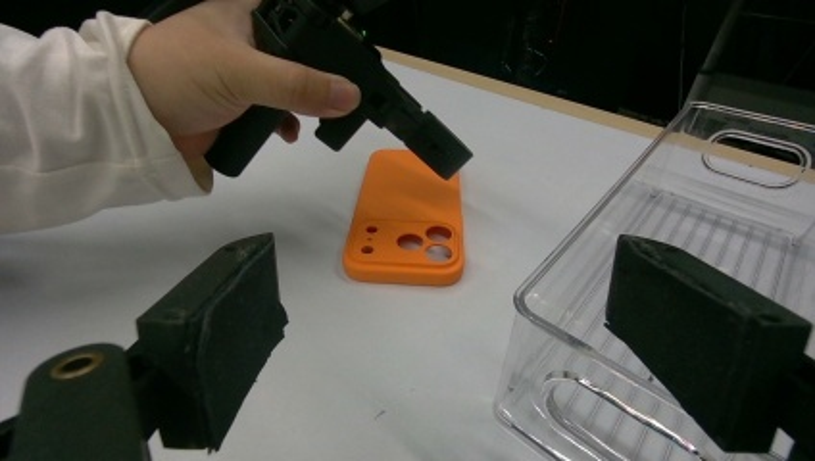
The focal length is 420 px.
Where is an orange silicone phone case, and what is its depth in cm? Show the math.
Location: (406, 233)
Edge pixels: (354, 214), (462, 220)
Span in pixels = √((462 - 354)² + (220 - 214)²) = 108 px
Physical span ≈ 7.3 cm
Depth = focal length × physical span / span in pixels = 420 × 7.3 / 108 = 28.4 cm
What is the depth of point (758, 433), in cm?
6.6
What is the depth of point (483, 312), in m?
0.237
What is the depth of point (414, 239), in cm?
27.1
